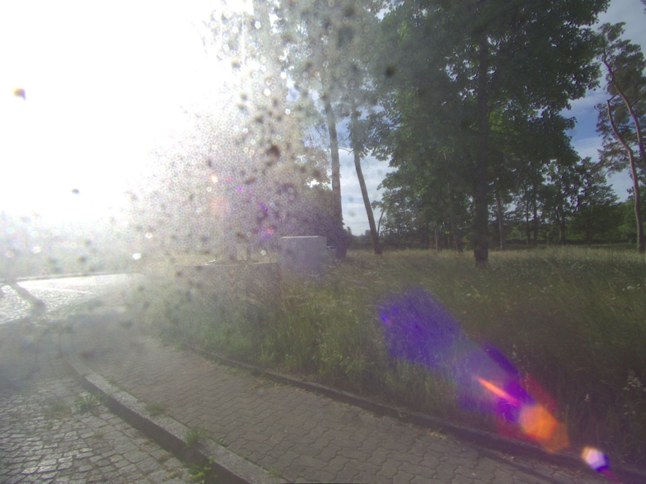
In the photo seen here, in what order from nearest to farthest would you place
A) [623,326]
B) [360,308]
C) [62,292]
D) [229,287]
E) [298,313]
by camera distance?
[623,326], [360,308], [298,313], [229,287], [62,292]

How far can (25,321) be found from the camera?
28.5ft

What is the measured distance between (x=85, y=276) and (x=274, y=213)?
448 inches

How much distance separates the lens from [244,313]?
5760 millimetres

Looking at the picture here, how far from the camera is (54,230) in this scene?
164 feet

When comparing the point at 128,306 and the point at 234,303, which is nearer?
the point at 234,303

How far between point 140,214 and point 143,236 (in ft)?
7.77

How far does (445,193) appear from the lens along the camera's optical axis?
17.2m

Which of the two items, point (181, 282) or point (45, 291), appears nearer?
point (181, 282)

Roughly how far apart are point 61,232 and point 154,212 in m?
13.1

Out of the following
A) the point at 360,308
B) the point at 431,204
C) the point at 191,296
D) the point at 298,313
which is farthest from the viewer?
the point at 431,204

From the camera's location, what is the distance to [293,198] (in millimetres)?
11695

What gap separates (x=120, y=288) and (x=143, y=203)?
31276 mm

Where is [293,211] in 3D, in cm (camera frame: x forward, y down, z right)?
(1391, -104, -105)

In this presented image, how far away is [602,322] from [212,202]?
54477 millimetres

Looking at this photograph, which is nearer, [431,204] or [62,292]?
[62,292]

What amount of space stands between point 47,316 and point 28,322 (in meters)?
0.99

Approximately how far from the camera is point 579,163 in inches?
627

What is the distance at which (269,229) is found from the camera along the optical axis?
23.7 meters

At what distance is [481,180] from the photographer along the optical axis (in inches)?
662

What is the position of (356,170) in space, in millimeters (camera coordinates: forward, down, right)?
(33274, -5797, 2781)

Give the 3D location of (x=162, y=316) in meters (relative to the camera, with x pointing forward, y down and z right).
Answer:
(6.86, 1.25, -2.80)

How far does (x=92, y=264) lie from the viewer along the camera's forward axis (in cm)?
2614
